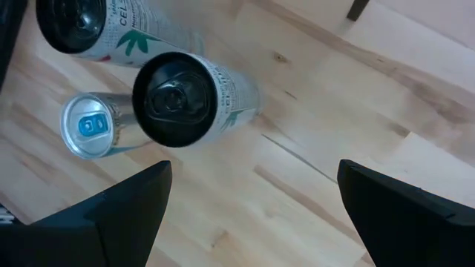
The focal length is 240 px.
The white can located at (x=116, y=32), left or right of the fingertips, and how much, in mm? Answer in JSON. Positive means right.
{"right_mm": -87}
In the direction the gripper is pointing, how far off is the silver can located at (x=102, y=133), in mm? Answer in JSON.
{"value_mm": 75}
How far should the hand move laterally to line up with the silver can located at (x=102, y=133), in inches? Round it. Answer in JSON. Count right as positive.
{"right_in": -4}
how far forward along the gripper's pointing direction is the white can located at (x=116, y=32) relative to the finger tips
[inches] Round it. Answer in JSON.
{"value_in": 3}
